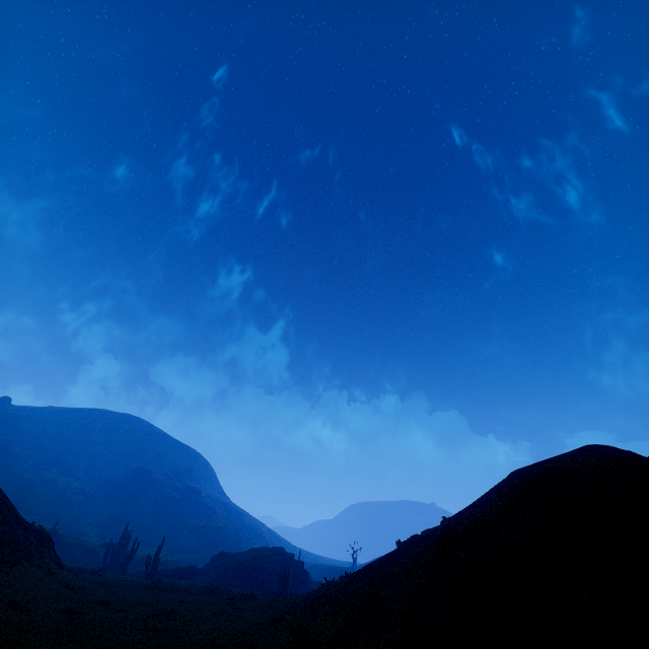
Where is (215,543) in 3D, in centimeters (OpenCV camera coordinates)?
(-2496, 5004, 7431)

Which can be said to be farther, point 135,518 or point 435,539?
point 135,518

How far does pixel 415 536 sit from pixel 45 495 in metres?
92.8

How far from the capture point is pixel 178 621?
11609 millimetres

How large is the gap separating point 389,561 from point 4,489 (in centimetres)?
9608

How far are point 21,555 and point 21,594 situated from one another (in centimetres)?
654

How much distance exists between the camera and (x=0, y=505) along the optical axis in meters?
17.6

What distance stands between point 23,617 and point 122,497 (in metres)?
89.4

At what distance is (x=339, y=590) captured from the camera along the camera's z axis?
33.7 feet

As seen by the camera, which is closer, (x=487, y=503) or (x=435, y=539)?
(x=487, y=503)

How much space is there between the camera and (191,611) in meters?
14.0

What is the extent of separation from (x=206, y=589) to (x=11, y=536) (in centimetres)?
1569

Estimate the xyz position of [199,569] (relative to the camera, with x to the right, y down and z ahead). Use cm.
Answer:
(-1796, 3512, 4653)

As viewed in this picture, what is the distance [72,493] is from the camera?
76.1 meters

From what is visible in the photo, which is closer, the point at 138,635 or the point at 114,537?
the point at 138,635

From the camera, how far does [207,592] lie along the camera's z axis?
2617 cm

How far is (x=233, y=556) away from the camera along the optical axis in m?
47.9

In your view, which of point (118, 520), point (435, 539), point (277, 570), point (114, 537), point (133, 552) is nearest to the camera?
point (435, 539)

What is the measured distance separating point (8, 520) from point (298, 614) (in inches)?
645

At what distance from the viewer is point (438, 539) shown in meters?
4.17

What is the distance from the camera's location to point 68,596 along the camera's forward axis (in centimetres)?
1326

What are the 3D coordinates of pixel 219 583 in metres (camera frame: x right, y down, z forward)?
(-12.95, 31.96, 40.03)

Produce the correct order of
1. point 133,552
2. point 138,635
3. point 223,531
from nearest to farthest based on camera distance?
point 138,635 < point 133,552 < point 223,531
